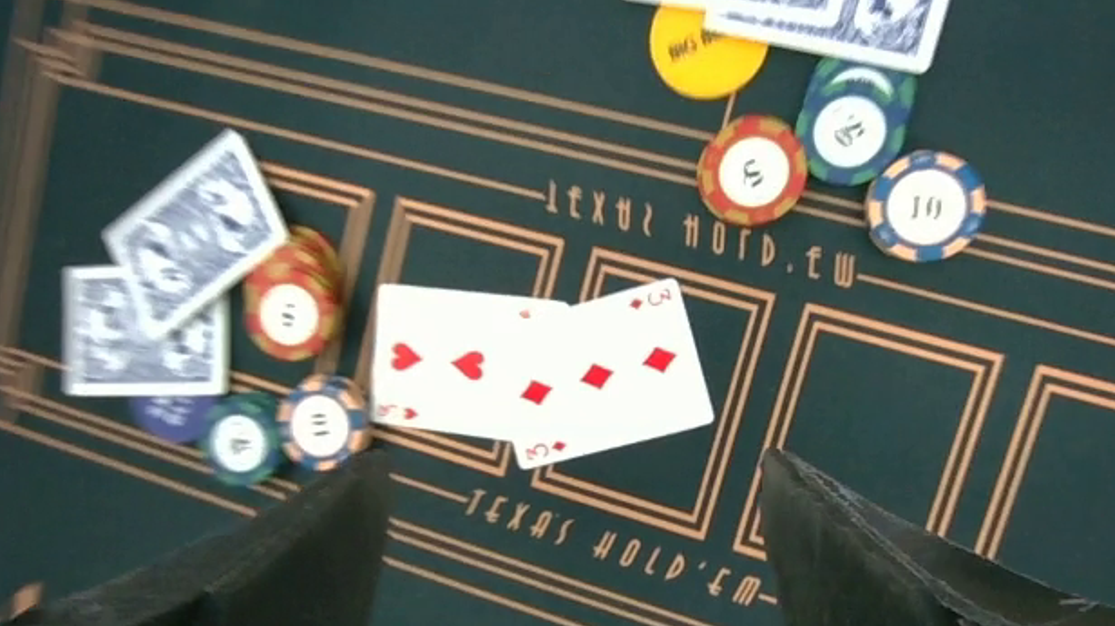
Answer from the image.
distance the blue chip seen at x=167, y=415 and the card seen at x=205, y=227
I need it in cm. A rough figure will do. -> 9 cm
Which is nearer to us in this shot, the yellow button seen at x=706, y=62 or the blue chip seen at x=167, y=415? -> the yellow button
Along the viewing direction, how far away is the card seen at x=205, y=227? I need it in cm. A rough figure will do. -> 36 cm
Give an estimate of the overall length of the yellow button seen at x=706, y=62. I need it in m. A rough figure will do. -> 0.04 m
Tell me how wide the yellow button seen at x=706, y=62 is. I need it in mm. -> 27 mm
